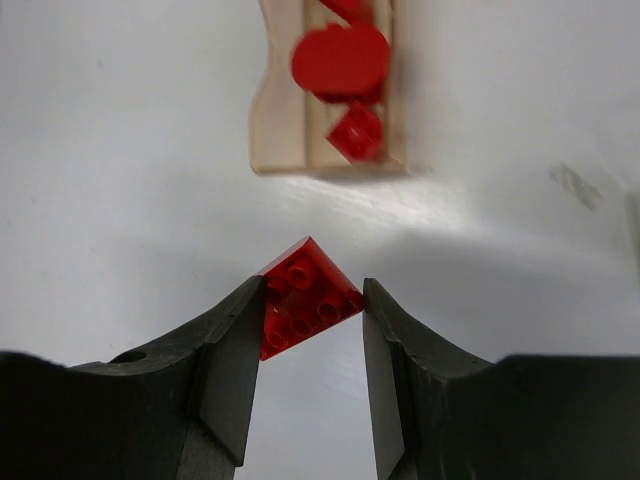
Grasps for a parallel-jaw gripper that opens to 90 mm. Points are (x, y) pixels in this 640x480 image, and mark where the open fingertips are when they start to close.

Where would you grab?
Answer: [[300, 110], [416, 64]]

